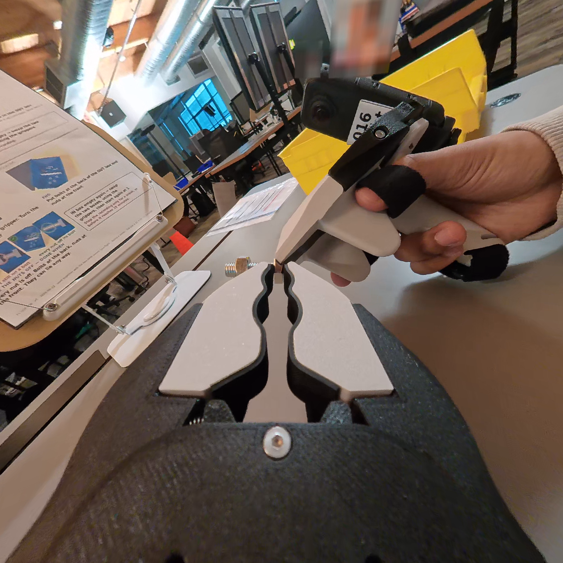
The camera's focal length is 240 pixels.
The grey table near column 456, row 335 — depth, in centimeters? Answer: The grey table near column 456, row 335 sits about 16.8 cm away.
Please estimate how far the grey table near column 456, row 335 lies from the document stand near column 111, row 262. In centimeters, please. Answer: Around 41.6 cm, point to point.
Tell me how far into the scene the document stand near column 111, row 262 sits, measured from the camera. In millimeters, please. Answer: Depth: 343 mm.
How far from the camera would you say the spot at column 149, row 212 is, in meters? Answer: Somewhere near 0.398 m.
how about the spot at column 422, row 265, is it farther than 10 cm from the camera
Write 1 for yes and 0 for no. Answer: 1
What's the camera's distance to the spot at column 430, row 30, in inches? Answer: That's 43.1 in.
